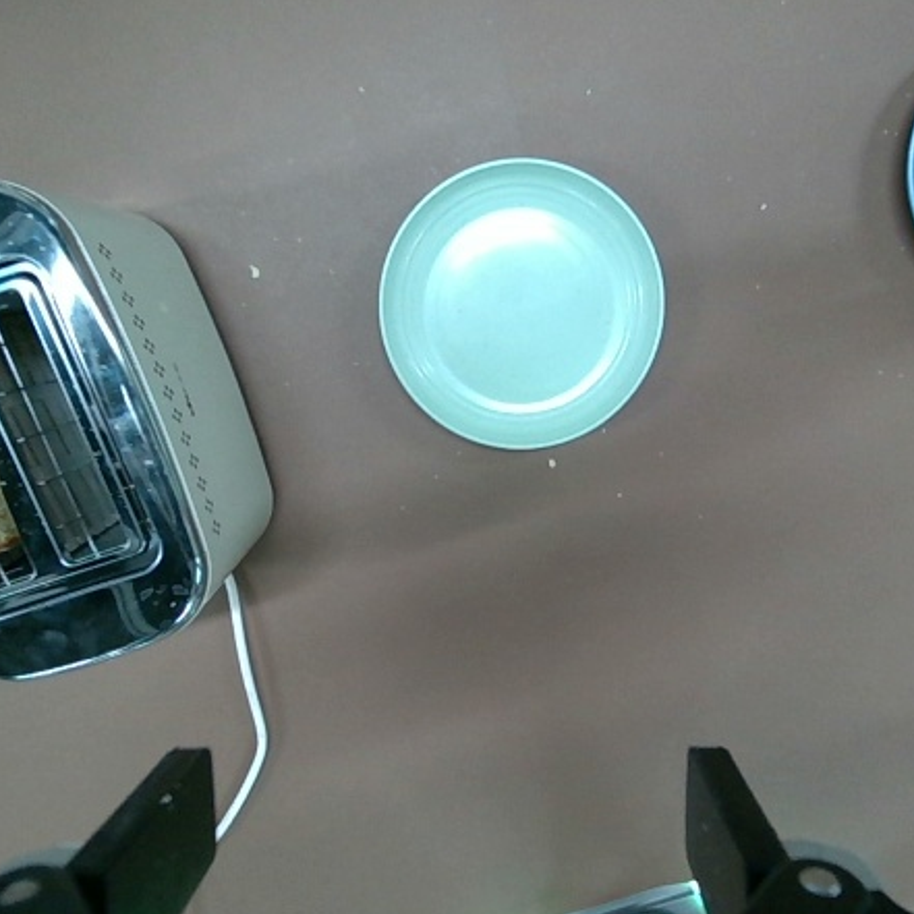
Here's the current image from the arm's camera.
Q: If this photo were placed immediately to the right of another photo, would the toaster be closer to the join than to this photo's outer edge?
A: yes
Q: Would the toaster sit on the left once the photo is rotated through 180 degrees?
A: no
